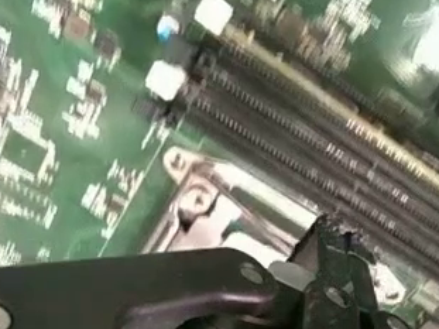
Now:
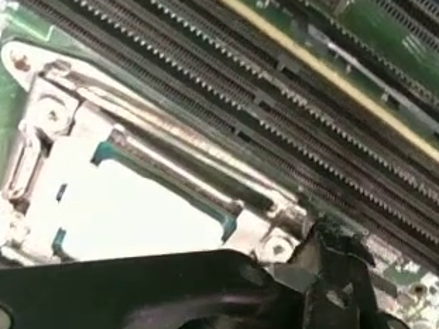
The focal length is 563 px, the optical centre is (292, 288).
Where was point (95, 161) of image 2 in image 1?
[224, 234]
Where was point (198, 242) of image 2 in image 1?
hidden
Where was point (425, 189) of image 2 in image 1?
out of view
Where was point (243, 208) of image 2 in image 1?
hidden
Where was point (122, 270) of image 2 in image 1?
on the gripper
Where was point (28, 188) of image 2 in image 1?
hidden
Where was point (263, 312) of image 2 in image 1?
on the gripper
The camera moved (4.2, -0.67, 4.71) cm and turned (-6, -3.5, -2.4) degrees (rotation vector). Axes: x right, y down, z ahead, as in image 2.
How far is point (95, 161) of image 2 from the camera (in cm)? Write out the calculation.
Same point in image 1: (224, 234)
Lens distortion: small
Corrected for the turn = (224, 234) rotated by (6, 3.5, 2.4) degrees = (261, 172)
Shift in x = 261 - 95 = 166 px
Pixels from centre = 261 - 292 = -31 px
Depth = (focal length * move right - pixels from centre * move ahead) / shift = (563 * 4.2 - (-31) * 4.71) / 166 = (2364.6 - (-146.01)) / 166 = 2510.61 / 166 = 15.1 cm
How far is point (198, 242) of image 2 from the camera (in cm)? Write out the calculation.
Same point in image 1: hidden, so can't triangulate
Depth ≈ 16.2 cm
